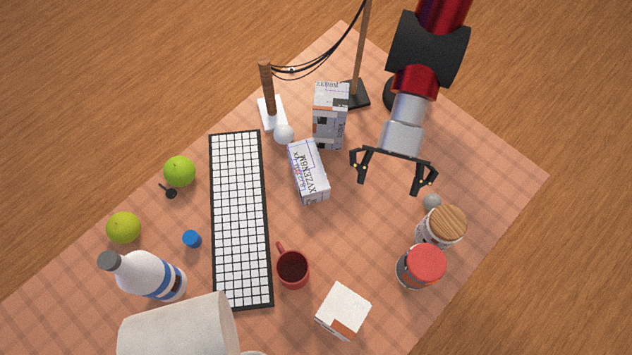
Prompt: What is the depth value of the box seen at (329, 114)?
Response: 86.4 centimetres.

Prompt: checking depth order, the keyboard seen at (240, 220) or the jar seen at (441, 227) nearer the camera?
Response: The jar.

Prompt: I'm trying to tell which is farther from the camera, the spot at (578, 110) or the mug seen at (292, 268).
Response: The spot at (578, 110).

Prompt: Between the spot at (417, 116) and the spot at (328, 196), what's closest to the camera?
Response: The spot at (417, 116).

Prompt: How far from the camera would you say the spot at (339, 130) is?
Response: 92.7 centimetres.

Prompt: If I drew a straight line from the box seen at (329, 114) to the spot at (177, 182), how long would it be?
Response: 38.5 centimetres.

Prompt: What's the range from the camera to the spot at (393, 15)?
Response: 206.8 centimetres.

